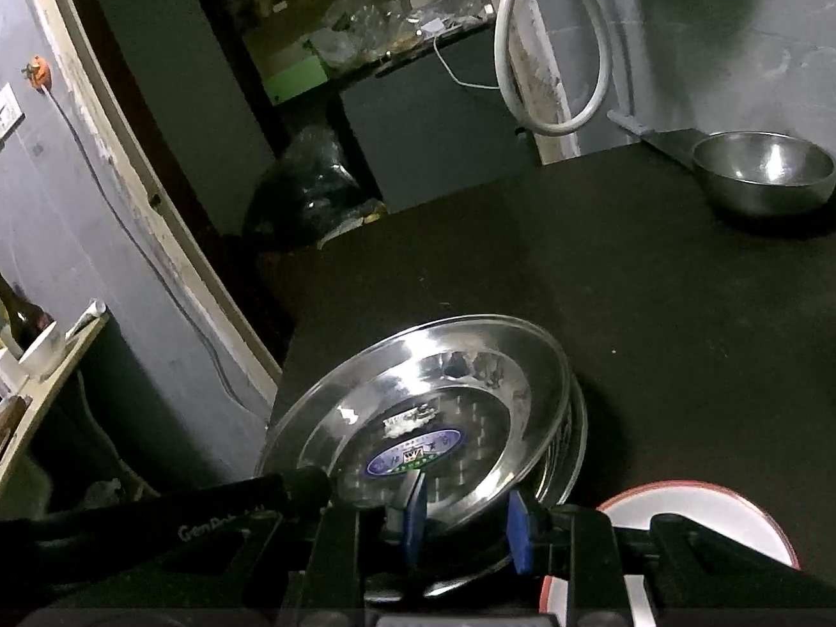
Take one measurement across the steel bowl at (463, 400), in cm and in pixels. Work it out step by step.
True size: about 11.7 cm
Opposite edges: (339, 495), (543, 330)
Size in pixels = sqrt((543 - 339)^2 + (495 - 330)^2) = 262 px
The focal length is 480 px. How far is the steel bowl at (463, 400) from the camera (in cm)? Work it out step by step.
Distance from the camera = focal length * true size / size in pixels = 480 * 11.7 / 262 = 21.4 cm
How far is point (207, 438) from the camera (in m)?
1.039
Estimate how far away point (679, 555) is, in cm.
7.3
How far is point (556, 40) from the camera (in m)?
0.595
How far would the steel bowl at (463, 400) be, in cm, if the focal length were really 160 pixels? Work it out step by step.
Distance from the camera = focal length * true size / size in pixels = 160 * 11.7 / 262 = 7.1 cm
